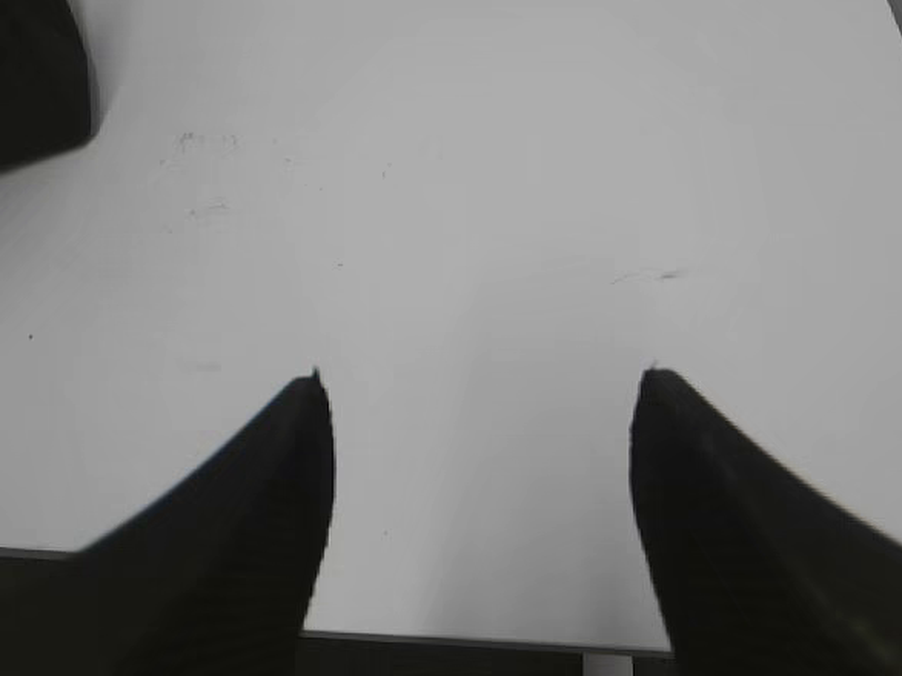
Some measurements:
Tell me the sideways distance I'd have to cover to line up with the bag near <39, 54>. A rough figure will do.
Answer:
left by 23 centimeters
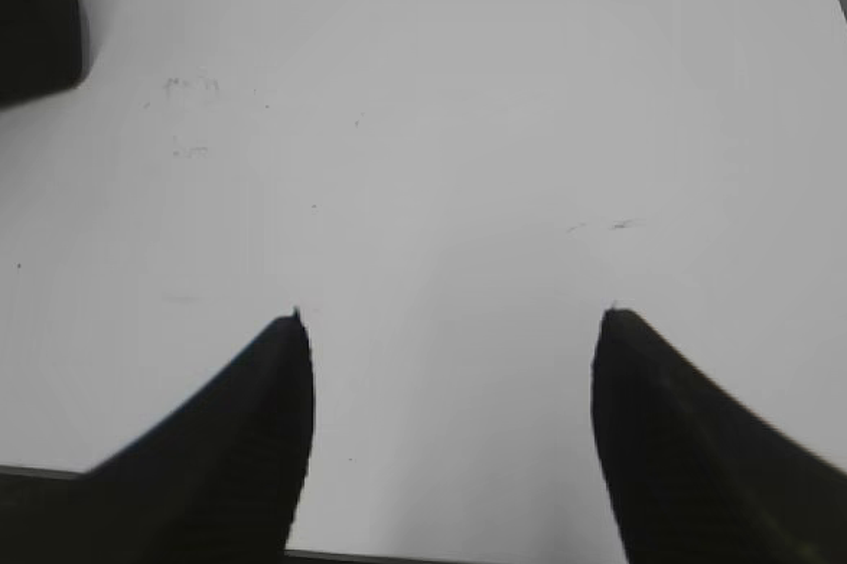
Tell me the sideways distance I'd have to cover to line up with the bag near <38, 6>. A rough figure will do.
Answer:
left by 23 centimeters
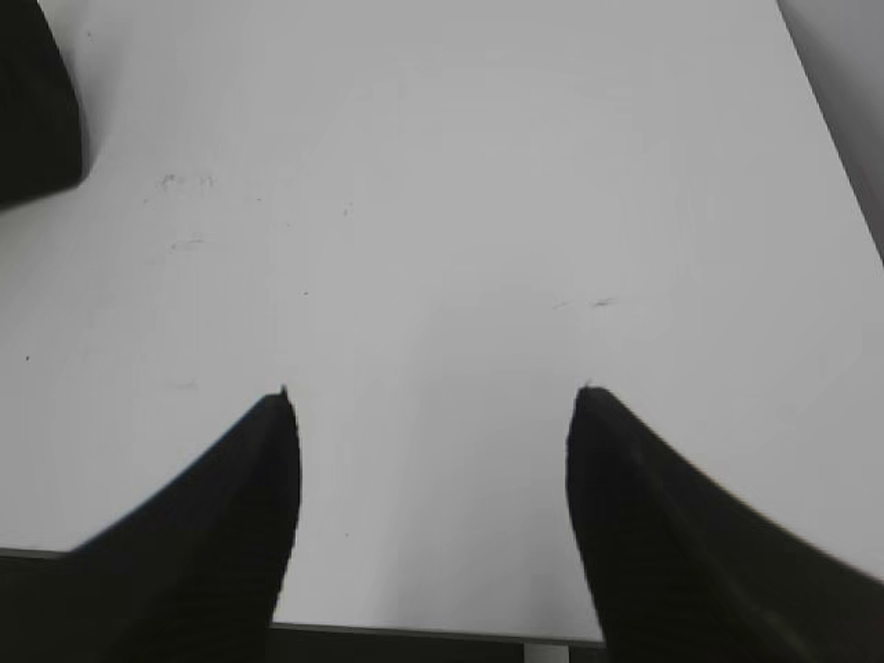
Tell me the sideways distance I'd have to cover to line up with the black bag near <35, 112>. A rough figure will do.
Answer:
left by 23 centimeters
